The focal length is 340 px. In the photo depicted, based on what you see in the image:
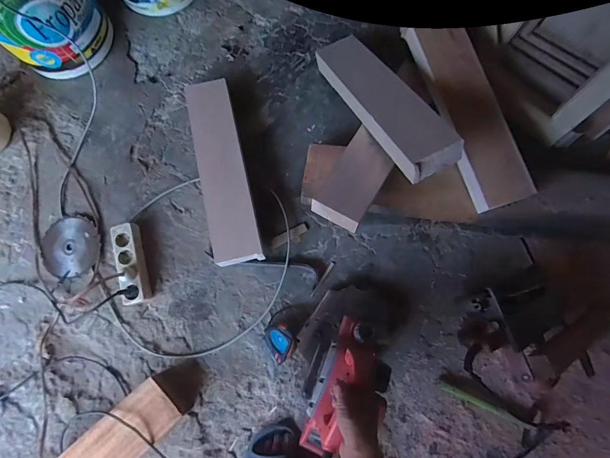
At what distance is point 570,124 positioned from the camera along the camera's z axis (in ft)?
2.640

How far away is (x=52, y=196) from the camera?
0.925 m

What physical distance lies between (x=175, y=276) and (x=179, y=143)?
0.370 meters

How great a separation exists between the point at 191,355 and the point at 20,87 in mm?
930

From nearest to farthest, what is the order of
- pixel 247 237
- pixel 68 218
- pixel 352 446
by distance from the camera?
1. pixel 352 446
2. pixel 247 237
3. pixel 68 218

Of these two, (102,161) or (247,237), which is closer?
(247,237)

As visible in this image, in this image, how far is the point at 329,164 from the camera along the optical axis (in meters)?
0.841

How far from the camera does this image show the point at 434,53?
33.96 inches

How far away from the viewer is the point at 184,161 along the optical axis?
0.942 m

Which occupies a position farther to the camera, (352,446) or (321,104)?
(321,104)

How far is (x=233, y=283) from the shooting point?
0.864m

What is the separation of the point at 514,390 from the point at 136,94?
4.103 ft

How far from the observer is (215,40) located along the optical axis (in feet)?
3.297

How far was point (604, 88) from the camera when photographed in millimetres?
755

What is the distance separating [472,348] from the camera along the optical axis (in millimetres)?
670

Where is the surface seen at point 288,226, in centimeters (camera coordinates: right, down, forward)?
(-4.1, -0.6, 87.0)

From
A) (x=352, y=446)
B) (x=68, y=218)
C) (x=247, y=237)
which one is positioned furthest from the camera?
(x=68, y=218)

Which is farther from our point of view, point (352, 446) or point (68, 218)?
point (68, 218)

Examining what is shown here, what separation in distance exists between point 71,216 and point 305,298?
0.661 m

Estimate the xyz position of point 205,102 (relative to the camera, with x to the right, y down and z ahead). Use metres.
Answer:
(-0.258, -0.327, 0.881)

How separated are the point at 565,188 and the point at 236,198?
32.31 inches

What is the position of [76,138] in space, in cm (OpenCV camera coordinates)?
(-63.8, -25.3, 94.9)

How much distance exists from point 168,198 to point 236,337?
406 mm
